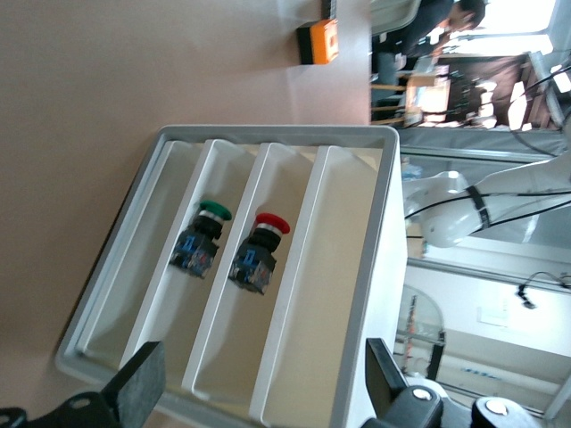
If you measured straight from pixel <156, 92> to the red-capped button at <258, 254> with a ruler, what would you get (m)?
0.245 m or so.
How far back from the lens is the red-capped button at <258, 254> (m)?
That's 0.336 m.
Please report the distance between the lens and pixel <16, 291>. I need it in m.
Somewhere near 0.307 m.
What's the distance between pixel <16, 291> and pixel <337, 345> (m)?
My estimate is 0.287 m.
Compared to pixel <286, 348>, how much farther from the lens is pixel <126, 308> (m)?
That's about 0.096 m.
nearer the camera? pixel <337, 345> or pixel <102, 295>
Pixel <337, 345> is closest.
